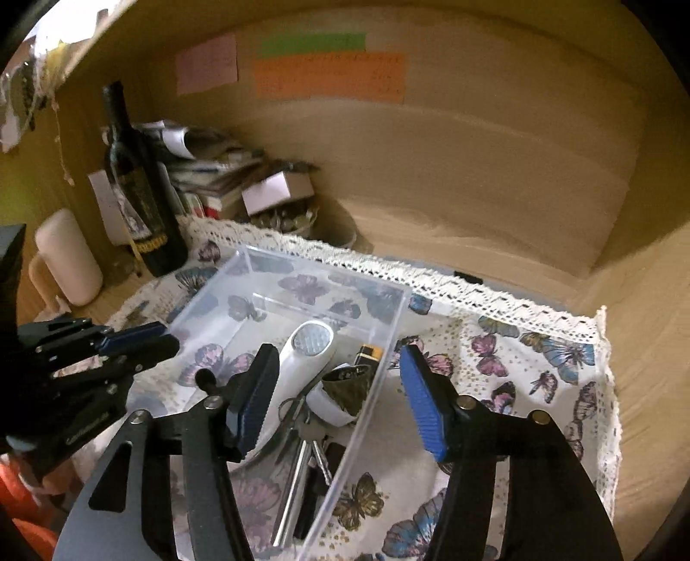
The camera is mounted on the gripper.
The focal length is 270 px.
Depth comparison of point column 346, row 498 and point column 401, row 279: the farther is point column 401, row 279.
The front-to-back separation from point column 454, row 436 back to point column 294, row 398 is 120mm.
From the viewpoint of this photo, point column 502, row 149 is 230mm away.
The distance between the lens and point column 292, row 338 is 212mm.
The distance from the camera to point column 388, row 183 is 320mm.
